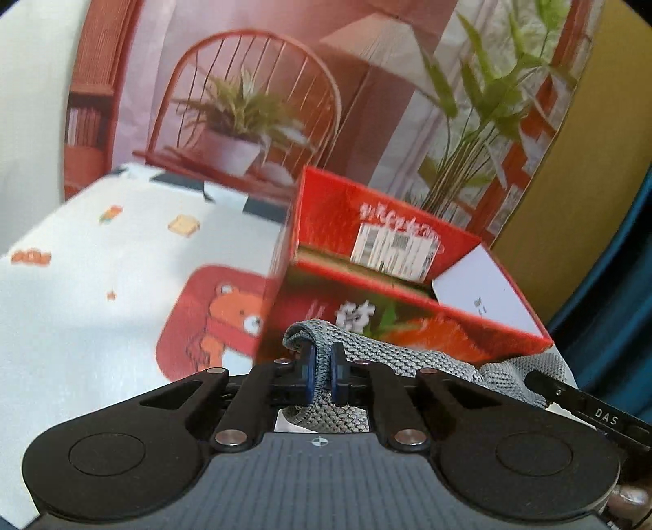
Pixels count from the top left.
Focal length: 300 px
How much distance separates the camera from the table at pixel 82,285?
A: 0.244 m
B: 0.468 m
A
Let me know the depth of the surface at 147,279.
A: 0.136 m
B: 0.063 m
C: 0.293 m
C
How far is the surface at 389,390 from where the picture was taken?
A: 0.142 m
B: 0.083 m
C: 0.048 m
B
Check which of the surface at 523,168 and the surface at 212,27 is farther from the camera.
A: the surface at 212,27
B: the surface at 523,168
B
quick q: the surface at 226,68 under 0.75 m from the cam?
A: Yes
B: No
A
